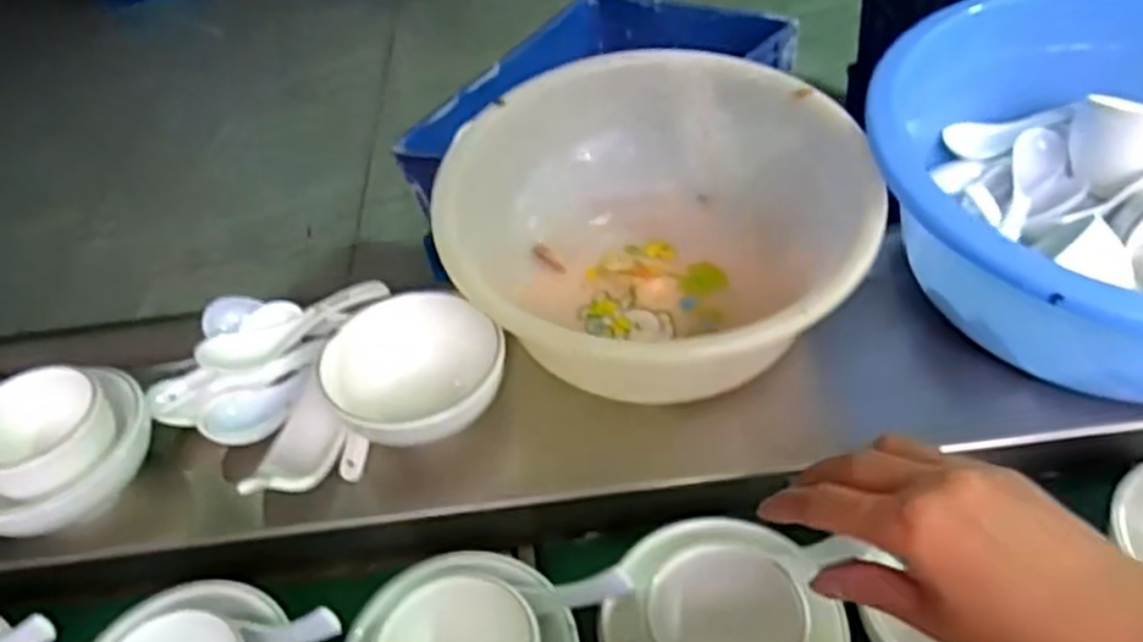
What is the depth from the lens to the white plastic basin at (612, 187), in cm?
56.7
